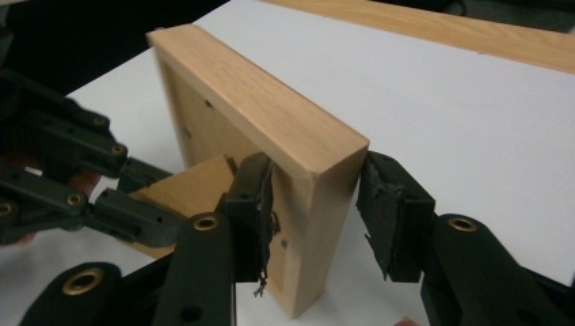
From the camera's viewpoint, the farther of the surface at (529,21) and the surface at (431,173) is the surface at (529,21).
Straight-line distance, the surface at (484,175) to the surface at (197,113): 19cm.
As for the surface at (345,22) and the surface at (484,175), the farther away is the surface at (345,22).
